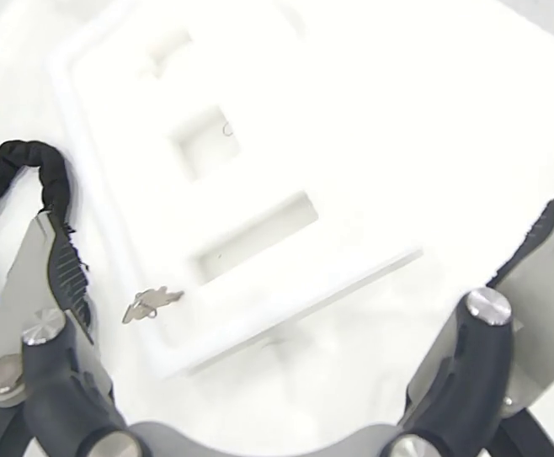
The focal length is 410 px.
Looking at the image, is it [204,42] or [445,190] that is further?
[204,42]

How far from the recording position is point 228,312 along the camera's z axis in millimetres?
278

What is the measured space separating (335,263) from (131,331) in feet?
0.61

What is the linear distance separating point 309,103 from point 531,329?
232 millimetres

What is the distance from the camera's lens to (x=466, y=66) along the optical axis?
0.28 m

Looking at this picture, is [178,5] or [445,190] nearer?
[445,190]

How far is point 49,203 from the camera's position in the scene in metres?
0.36

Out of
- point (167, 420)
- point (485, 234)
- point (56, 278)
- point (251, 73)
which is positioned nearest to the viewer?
point (56, 278)

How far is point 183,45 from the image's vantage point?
31.8 centimetres

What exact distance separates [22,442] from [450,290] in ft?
0.81

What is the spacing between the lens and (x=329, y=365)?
11.31 inches

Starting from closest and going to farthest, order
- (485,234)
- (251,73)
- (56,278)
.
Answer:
(56,278) < (485,234) < (251,73)

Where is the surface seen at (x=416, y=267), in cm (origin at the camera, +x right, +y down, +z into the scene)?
(9.3, 2.7, 27.4)

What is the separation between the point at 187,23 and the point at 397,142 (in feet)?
0.65

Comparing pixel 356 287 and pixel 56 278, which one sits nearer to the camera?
pixel 56 278

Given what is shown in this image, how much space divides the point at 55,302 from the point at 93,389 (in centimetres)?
2.4

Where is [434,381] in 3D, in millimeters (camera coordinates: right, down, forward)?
(29, 29, 76)

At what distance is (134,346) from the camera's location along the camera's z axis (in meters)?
0.34

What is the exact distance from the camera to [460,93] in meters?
0.28

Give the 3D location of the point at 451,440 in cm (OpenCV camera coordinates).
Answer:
(2.8, 3.4, 6.6)

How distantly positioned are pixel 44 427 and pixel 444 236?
25.3cm

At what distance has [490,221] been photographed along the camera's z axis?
0.26 meters

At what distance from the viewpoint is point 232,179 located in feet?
0.96
